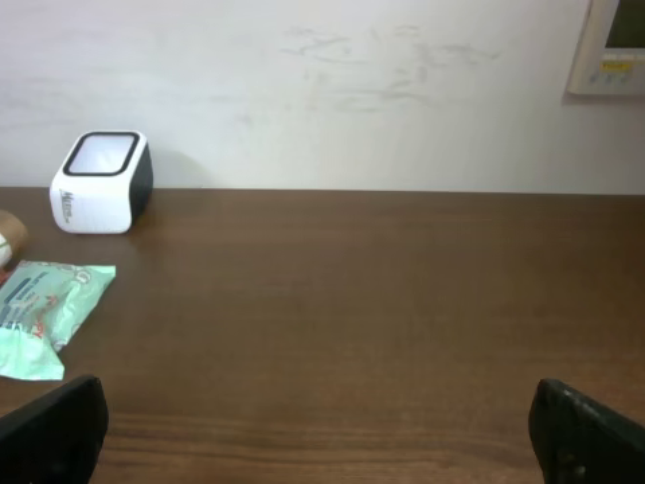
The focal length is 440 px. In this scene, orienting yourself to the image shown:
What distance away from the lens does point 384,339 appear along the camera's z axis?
1.187ft

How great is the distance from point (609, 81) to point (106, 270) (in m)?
0.638

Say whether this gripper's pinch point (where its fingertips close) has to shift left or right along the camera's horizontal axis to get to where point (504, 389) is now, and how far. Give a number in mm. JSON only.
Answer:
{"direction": "right", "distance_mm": 135}

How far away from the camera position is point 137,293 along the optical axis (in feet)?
1.336

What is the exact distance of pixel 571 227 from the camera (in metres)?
0.554

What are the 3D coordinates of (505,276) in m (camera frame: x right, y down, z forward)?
(0.188, 0.035, 0.450)

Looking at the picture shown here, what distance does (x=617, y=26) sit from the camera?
53.2 centimetres

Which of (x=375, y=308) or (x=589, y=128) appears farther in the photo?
(x=589, y=128)

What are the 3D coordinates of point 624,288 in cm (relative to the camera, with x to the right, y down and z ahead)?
(30.2, 4.7, 43.7)

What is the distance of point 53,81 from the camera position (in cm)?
55.5

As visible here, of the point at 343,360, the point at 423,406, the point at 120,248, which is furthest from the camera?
the point at 120,248

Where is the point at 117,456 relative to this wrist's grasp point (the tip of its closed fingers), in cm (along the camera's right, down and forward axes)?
(-12.4, 9.7, 16.8)

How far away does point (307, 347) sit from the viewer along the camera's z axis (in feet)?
1.152

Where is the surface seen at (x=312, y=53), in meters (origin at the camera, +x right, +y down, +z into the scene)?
(-0.013, -0.237, 0.545)

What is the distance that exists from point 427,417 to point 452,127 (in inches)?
16.56

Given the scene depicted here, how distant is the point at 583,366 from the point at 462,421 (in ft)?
0.401

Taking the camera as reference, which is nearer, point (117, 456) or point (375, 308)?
point (117, 456)

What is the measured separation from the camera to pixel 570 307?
40.8 centimetres

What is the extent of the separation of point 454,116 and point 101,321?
490 millimetres

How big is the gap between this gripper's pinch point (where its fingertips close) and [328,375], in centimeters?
24.0

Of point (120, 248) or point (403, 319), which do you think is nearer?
point (403, 319)

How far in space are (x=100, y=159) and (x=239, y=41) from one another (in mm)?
222

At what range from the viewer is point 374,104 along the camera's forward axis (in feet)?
1.896

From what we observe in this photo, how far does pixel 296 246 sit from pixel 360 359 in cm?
18.3

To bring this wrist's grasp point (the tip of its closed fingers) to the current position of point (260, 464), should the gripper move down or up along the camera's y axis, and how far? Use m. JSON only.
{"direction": "down", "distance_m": 0.100}

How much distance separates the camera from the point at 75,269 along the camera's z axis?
370 millimetres

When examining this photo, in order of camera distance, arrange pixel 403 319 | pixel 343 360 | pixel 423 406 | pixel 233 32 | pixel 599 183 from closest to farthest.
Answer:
1. pixel 423 406
2. pixel 343 360
3. pixel 403 319
4. pixel 233 32
5. pixel 599 183
